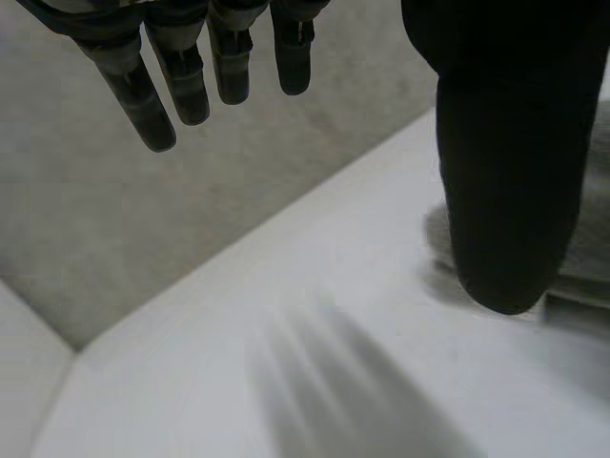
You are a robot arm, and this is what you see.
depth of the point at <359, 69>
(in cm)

71.3

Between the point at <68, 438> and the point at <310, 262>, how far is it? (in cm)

36.8

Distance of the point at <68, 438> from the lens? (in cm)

45.2

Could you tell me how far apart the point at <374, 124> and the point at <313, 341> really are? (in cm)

50.1

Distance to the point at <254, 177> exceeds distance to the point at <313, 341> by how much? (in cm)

30.4

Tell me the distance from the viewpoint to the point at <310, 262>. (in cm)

51.7

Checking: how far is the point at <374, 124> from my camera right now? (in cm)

74.6

